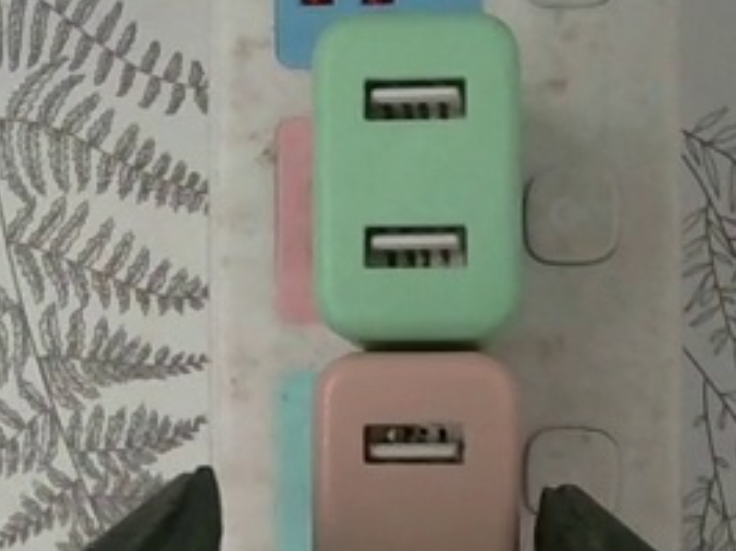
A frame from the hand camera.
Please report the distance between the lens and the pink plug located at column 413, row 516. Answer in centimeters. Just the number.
13.3

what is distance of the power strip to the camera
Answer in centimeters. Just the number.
17.6

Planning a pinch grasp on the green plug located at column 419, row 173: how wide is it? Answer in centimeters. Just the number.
2.5

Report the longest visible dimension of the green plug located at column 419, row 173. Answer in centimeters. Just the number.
4.0

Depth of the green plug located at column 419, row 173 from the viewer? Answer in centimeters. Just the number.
13.2

